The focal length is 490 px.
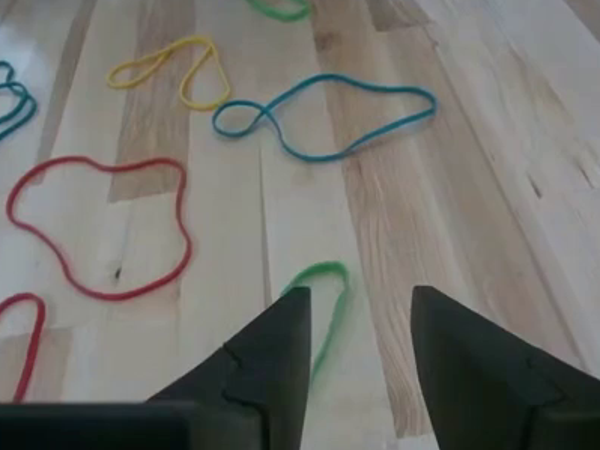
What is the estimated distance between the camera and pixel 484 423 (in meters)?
0.07

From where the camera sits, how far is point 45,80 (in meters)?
0.36

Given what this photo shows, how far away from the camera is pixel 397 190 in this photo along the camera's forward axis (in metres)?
0.25

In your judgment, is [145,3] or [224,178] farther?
[145,3]

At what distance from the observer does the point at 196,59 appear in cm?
35.1

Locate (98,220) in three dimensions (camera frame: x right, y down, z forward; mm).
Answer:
(-111, -2, 274)

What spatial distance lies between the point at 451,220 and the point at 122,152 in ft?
0.65

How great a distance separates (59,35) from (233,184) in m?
0.24

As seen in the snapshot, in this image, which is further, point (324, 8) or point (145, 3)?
point (145, 3)

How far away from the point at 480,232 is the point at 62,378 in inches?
7.97

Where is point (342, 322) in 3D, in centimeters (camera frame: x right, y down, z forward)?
(1.9, 4.3, 21.6)

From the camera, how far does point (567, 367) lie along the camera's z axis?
0.07m

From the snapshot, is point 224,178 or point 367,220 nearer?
point 367,220

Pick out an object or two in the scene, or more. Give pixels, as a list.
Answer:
- green rubber band (322, 301)

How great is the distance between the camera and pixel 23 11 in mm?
435

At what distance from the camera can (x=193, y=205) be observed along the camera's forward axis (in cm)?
27.0

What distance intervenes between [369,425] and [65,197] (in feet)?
0.69

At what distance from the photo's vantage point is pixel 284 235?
9.80 inches
